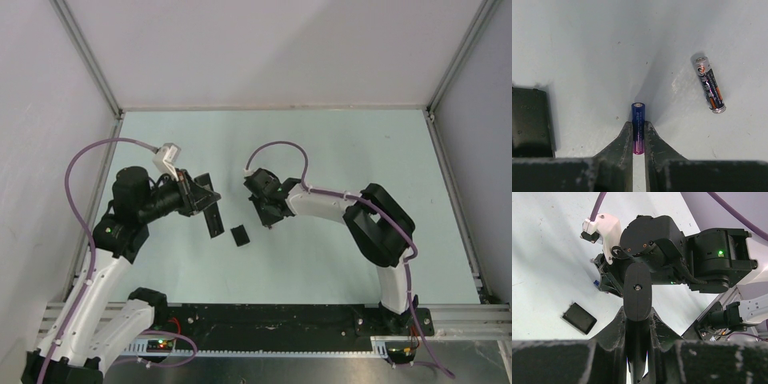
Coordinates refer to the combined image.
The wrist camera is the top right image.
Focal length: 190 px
The z-distance from the camera to the blue-purple battery at x=638, y=113 is 13.9 cm.
The longest side of the dark battery at x=709, y=84 is approximately 4.4 cm.
The distance from the camera to the dark battery at x=709, y=84 is 12.7 cm.
